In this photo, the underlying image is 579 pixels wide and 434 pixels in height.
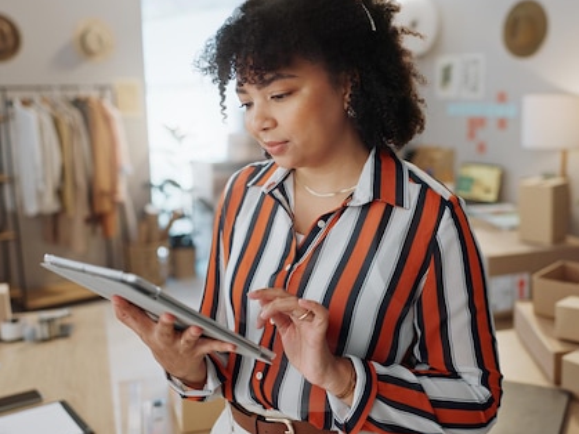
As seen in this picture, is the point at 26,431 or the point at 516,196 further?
the point at 516,196

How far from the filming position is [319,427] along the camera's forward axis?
1066mm

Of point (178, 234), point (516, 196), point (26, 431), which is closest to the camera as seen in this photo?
point (26, 431)

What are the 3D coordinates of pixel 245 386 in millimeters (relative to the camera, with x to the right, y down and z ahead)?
(-73, 282, 1147)

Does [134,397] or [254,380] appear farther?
[134,397]

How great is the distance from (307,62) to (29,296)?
185 inches

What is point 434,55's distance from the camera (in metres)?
5.30

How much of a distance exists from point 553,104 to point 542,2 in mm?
940

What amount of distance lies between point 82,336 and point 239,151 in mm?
4012

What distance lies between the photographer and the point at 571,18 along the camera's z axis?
404cm

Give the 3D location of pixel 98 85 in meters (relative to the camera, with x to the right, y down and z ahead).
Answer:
(-1.48, -1.03, 5.42)

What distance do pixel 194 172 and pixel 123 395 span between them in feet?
15.1

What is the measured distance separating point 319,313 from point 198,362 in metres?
0.27

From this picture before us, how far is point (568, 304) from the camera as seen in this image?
1.83 m

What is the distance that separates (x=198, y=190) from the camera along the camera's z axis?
6.32 metres

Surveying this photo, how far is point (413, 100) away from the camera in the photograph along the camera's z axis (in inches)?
46.2

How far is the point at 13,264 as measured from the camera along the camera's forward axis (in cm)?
539

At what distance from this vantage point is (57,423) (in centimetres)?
164

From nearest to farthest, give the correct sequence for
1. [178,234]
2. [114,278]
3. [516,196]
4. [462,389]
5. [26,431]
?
[114,278]
[462,389]
[26,431]
[516,196]
[178,234]

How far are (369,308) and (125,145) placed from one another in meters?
4.41

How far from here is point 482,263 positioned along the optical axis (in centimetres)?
105

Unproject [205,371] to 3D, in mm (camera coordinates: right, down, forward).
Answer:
(-140, 257, 1154)

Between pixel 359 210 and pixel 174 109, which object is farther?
pixel 174 109
